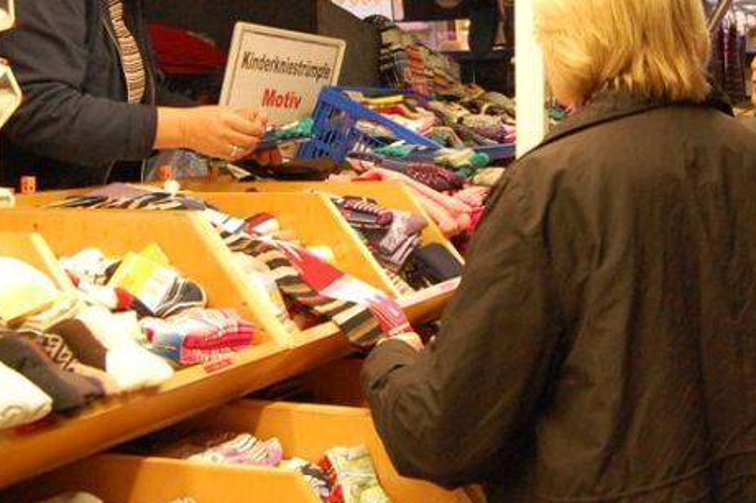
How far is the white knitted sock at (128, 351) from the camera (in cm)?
167.0
